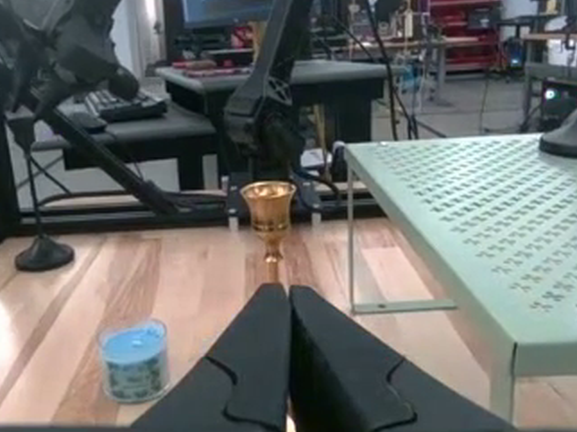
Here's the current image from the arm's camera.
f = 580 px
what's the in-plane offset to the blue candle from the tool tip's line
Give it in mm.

79 left and 184 down

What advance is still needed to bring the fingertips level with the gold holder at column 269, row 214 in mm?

213

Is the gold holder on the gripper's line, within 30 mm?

No.

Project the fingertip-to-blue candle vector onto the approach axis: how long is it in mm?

242

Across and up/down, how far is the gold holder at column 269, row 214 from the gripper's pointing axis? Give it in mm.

11 right and 64 down

